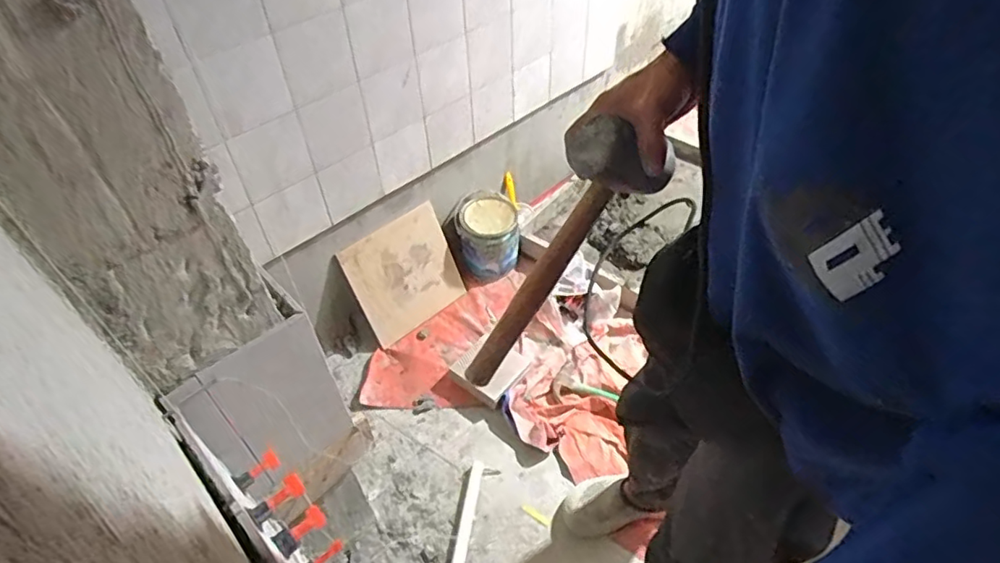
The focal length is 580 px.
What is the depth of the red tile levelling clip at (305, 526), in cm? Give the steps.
Endpoints: (277, 548), (322, 511)
Actual span ≈ 7.2 cm
Span in pixels = √((322 - 277)² + (548 - 511)²) = 58 px
Depth = focal length · actual span / span in pixels = 580 · 7.2 / 58 = 72.0 cm
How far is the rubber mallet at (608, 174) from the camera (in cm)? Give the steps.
Endpoints: (671, 146), (464, 376)
Actual span ≈ 31.9 cm
Span in pixels = √((671 - 464)² + (376 - 146)²) = 309 px
Depth = focal length · actual span / span in pixels = 580 · 31.9 / 309 = 59.9 cm
